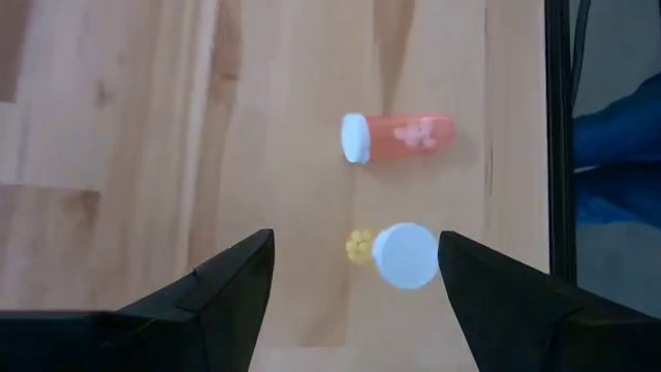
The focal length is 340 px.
After a quarter turn clockwise of the image, which of the white cap at pixel x=405, y=251 or the salmon-orange medicine bottle at pixel x=390, y=137 lies closer to the left edge?
Answer: the white cap
Would the salmon-orange medicine bottle at pixel x=390, y=137 need a longer hook than the white cap at pixel x=405, y=251 to pull it in to the camera?
Answer: yes
Suppose the salmon-orange medicine bottle at pixel x=390, y=137 and the white cap at pixel x=405, y=251 were shifted, keeping their distances from the camera, so it looked straight through both. Which would be in front, the white cap at pixel x=405, y=251 or the salmon-orange medicine bottle at pixel x=390, y=137?
Answer: the white cap
If the items were numbered upward starting from the bottom of the picture, which of the white cap at pixel x=405, y=251 or the salmon-orange medicine bottle at pixel x=390, y=137 gets the smaller number?
Answer: the white cap
